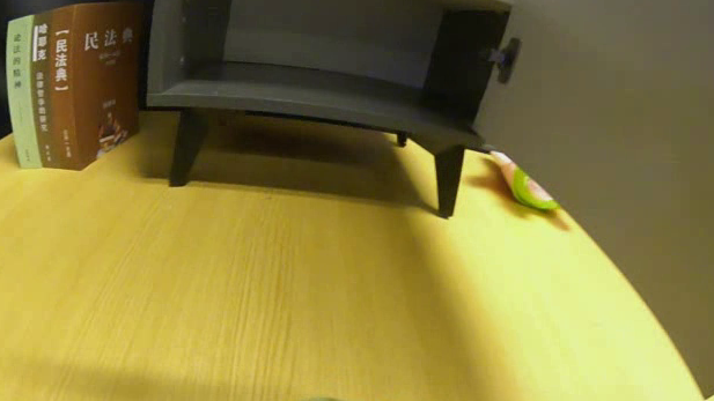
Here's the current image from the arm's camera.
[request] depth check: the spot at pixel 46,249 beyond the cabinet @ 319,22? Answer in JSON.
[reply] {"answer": false}
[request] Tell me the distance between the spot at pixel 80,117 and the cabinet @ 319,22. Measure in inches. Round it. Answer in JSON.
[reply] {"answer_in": 16}
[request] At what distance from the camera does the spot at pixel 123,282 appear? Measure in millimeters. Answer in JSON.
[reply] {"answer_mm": 239}
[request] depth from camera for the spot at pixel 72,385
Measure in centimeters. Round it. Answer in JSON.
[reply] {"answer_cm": 15}
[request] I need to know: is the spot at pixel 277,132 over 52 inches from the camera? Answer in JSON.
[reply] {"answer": false}
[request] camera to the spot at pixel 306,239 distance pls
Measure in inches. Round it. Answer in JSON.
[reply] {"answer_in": 13}
